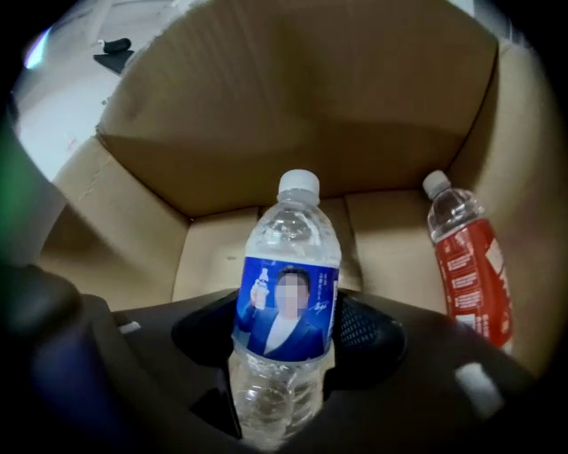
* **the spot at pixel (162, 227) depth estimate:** 6in
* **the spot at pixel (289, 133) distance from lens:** 4in
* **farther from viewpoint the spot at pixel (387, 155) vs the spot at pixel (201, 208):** the spot at pixel (201, 208)
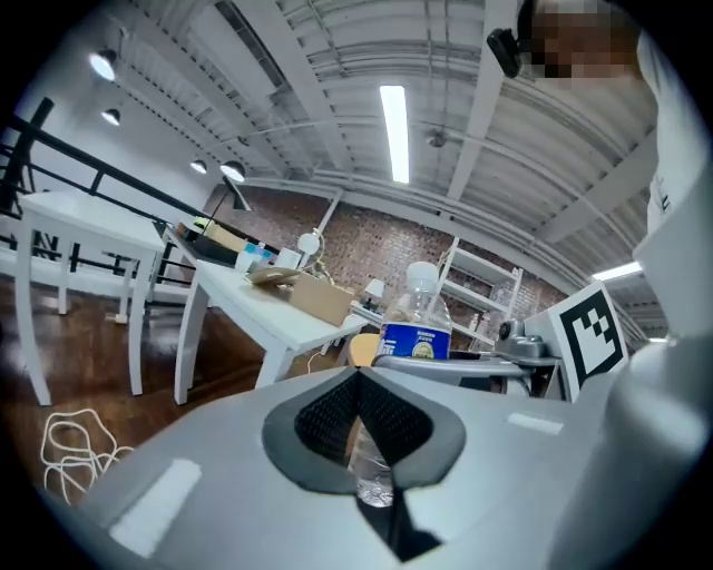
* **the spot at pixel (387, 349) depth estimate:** 5in
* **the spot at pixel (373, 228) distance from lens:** 108in
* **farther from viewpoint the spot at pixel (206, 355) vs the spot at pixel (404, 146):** the spot at pixel (404, 146)
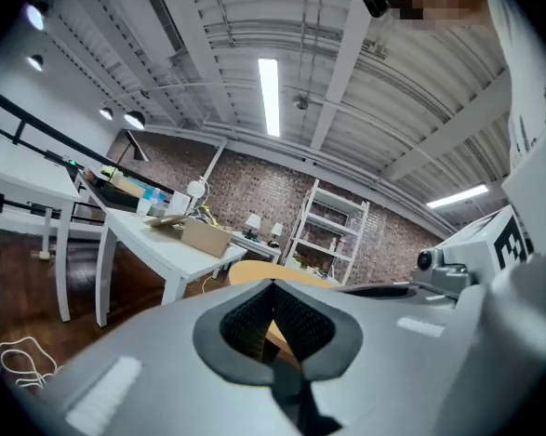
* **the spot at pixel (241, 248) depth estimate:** 43in
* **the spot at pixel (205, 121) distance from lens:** 94in
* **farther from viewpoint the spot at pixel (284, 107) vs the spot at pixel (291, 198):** the spot at pixel (291, 198)
